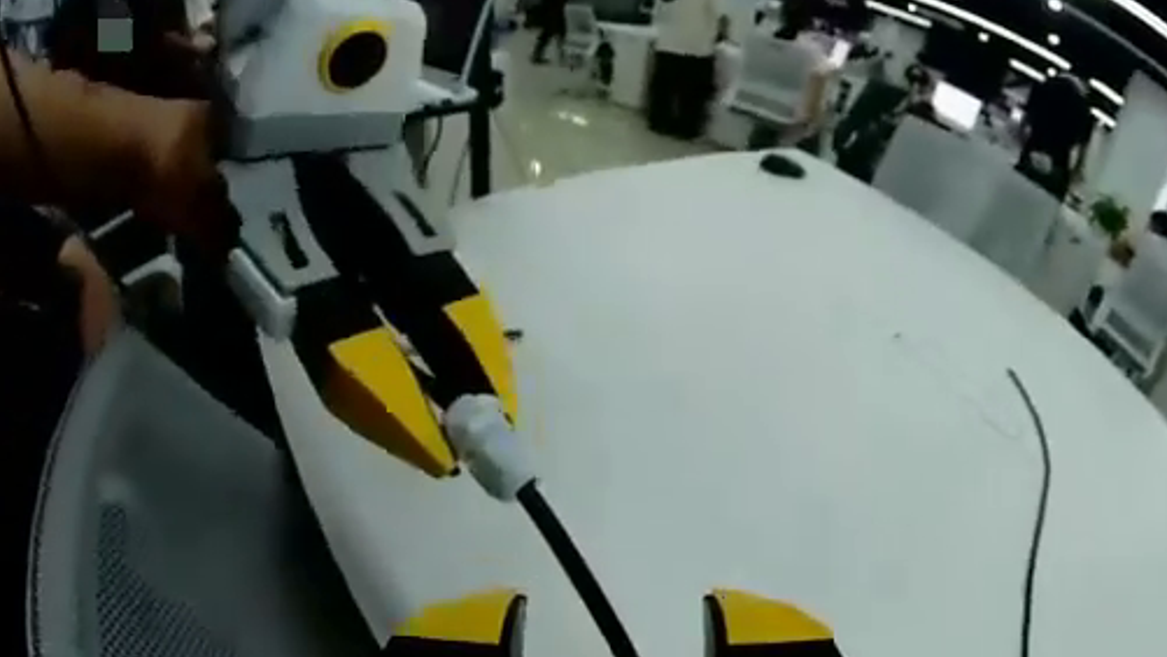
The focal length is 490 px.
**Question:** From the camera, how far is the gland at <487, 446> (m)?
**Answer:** About 0.136 m from the camera.

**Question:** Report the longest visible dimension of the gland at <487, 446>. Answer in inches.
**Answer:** Approximately 1.3 in.

